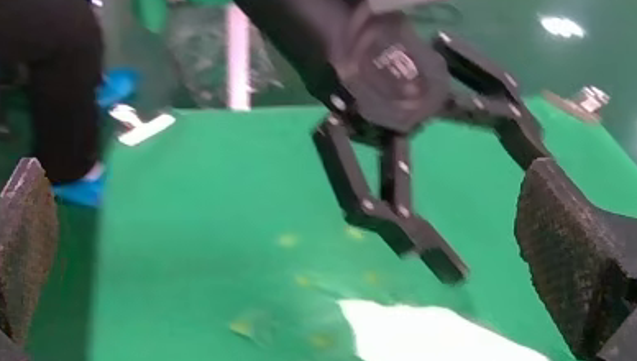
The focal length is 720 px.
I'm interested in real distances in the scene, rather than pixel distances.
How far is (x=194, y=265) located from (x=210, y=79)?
155.3 cm

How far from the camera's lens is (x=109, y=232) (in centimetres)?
71.6

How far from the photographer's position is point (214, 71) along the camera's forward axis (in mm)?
2209

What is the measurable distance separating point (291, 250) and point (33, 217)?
591 millimetres

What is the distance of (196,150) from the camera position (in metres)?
0.829

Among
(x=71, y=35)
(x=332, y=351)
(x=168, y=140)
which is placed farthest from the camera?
(x=71, y=35)

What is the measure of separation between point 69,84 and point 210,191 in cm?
68.5

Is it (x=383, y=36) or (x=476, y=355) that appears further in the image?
(x=476, y=355)

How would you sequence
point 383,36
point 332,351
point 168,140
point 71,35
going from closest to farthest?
1. point 383,36
2. point 332,351
3. point 168,140
4. point 71,35

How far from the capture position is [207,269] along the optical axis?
26.99 inches

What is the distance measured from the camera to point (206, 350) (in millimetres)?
614

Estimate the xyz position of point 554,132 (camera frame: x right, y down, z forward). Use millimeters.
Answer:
(278, -60, 891)

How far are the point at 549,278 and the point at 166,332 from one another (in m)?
0.529

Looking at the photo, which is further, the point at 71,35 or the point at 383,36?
the point at 71,35

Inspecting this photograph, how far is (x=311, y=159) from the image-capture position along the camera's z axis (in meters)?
0.825

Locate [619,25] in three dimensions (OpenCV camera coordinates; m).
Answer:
(1.017, -0.534, 2.536)

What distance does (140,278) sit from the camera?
66.9cm

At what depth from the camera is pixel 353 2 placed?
37.8 centimetres

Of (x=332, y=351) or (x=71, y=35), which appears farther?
(x=71, y=35)

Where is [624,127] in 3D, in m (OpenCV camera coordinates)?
(0.835, -0.151, 2.073)

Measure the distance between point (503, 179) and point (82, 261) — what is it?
1.076 metres

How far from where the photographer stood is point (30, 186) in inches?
5.06

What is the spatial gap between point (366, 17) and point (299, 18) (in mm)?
35
